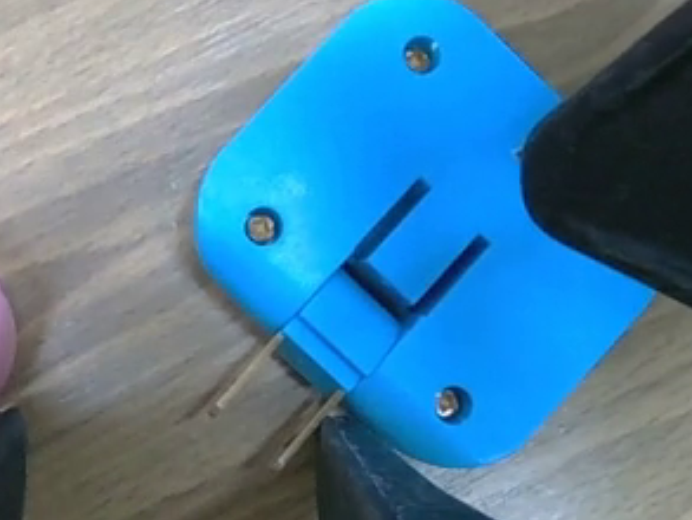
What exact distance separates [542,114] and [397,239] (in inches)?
1.18

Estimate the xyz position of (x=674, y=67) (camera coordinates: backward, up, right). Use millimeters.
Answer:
(-90, 17, 29)

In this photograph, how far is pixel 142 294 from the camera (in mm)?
150

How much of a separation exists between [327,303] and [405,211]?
0.061 feet

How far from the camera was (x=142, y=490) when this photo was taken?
14.8 centimetres

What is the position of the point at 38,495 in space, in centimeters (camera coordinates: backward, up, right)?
(-14.4, -3.9, -5.0)

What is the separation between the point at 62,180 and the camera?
0.489 feet

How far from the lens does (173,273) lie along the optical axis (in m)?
0.152

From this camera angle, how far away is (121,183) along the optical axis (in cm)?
15.1

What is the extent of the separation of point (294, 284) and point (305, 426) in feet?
0.092

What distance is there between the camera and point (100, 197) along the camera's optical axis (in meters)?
0.150

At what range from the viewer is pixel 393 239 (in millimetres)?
143

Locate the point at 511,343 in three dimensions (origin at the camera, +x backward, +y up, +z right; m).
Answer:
(-0.146, -0.013, 0.025)

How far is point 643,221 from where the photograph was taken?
0.100 meters

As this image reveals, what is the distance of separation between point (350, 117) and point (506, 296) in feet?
0.119

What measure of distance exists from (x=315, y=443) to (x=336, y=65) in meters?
0.061

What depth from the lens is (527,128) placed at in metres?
0.149

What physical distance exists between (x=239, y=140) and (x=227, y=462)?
0.053 m
